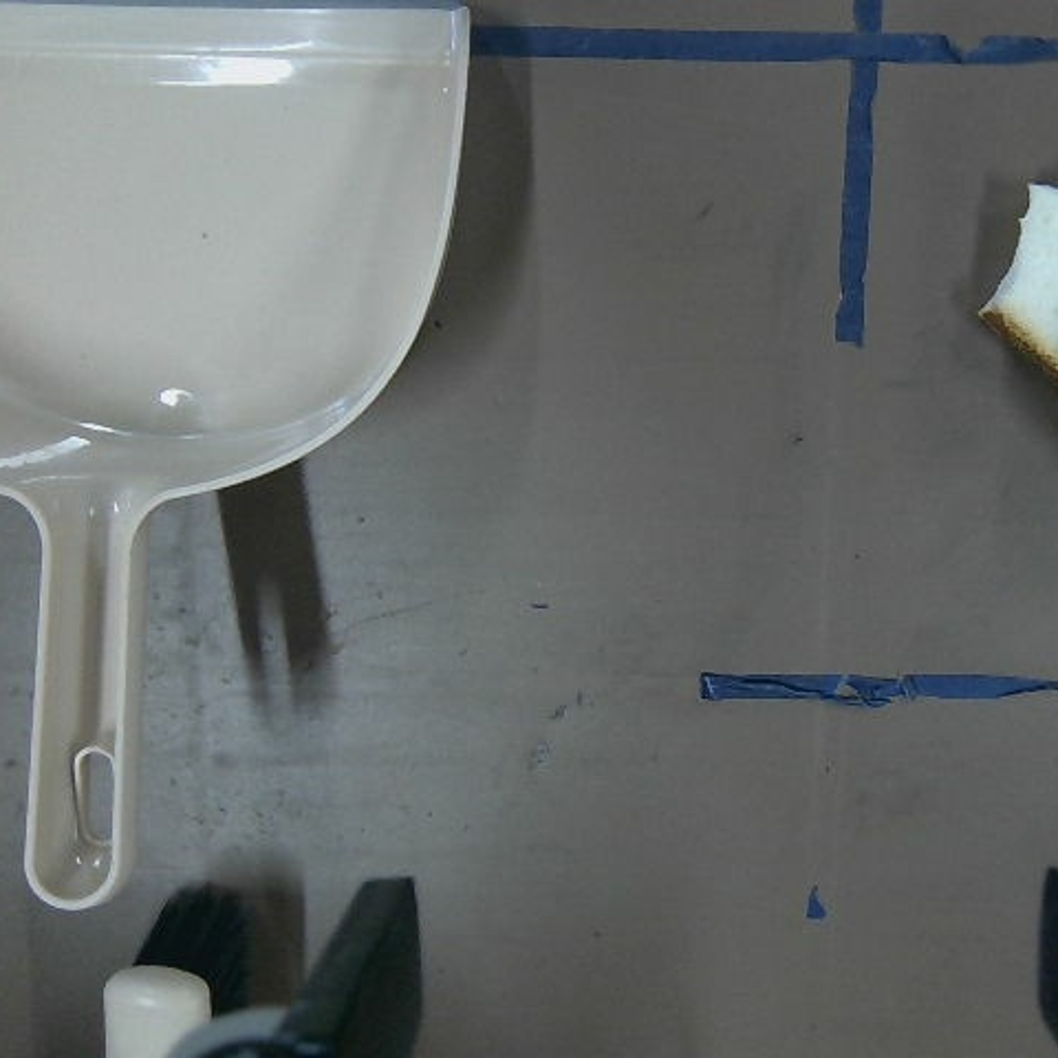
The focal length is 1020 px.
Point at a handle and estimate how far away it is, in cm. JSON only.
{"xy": [82, 799], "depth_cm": 32.2}
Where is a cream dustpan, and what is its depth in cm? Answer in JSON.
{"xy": [195, 199], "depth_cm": 36.8}
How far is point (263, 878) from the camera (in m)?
0.418
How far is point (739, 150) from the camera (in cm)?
37.0
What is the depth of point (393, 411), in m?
0.385
